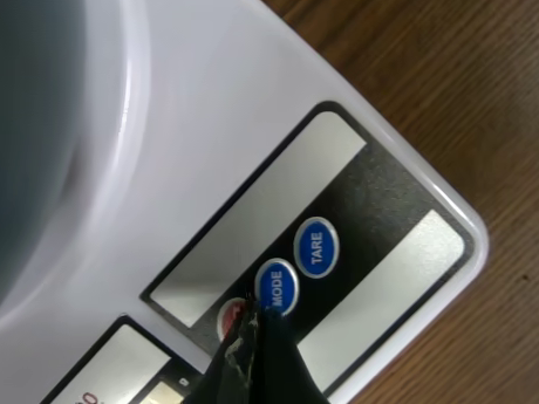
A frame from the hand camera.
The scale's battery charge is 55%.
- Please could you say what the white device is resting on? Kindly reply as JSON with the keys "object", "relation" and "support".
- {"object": "white device", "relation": "on", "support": "brown wood-grain surface"}
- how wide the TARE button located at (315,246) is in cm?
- Around 1.1 centimeters across.
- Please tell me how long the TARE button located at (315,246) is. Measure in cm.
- Around 1.6 centimeters long.
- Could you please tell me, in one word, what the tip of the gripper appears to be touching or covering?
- Button
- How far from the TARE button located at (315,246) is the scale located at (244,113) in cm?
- Approximately 3.7 centimeters.
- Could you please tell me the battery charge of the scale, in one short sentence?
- The scale's battery charge is 55%.
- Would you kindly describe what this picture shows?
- A white electronic scale with a control panel of oval buttons sits on a brown wood-grain surface, with a dark gripper tip reaching over the panel.
